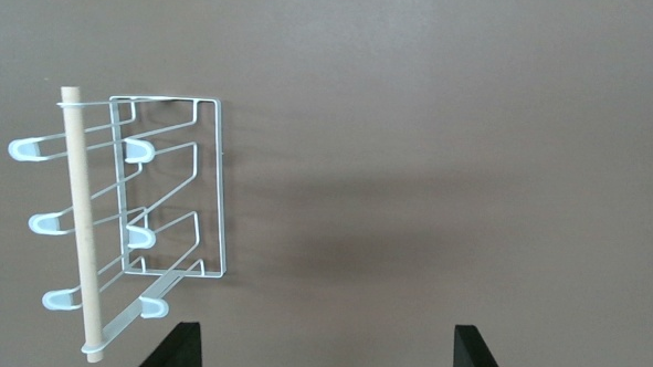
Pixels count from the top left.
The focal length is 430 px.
So how far away from us is the rod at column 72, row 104 in this picture?

333 millimeters

how far the rack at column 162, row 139 from gripper fingers

437 millimeters

What's the planar correction from the current tool axis to the rod?

left: 213 millimeters, up: 98 millimeters

